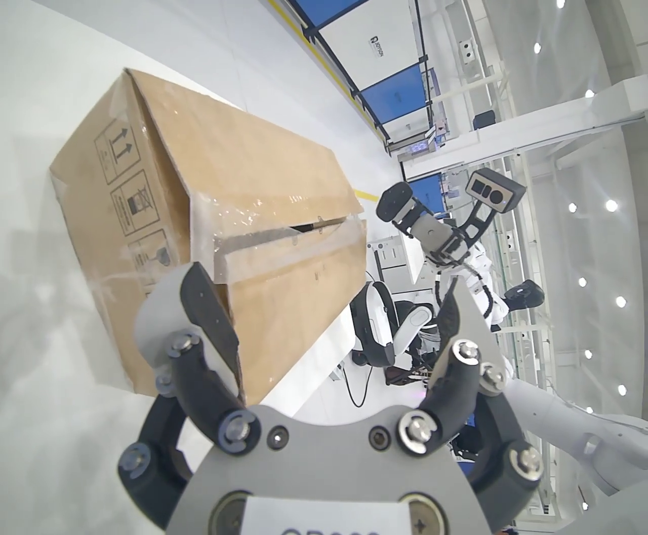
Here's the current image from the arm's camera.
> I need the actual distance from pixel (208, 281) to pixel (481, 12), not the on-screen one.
Around 6.94 metres
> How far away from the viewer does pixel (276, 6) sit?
Around 1.92 metres
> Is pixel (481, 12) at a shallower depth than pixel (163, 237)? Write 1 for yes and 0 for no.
0
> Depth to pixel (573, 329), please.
Around 5.06 metres
